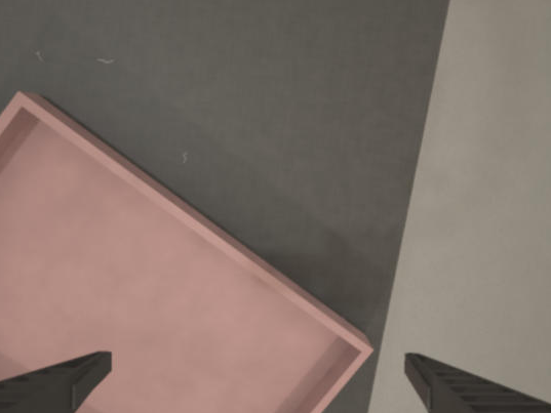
Q1. Is the surface at (x=547, y=86) farther from the camera than the surface at (x=290, y=402)? Return a boolean.
A1. True

Q2. Let me know whether the tray @ (x=133, y=295) is farther from the camera than 0.7 metres. Return a boolean.
A2. False

Q3. Distance between the tray @ (x=133, y=295) and the surface at (x=505, y=162) please
I need it in m.
A3. ~1.24 metres

Q4. distance camera the surface at (x=409, y=212)
I need it in m.
A4. ~1.24 metres

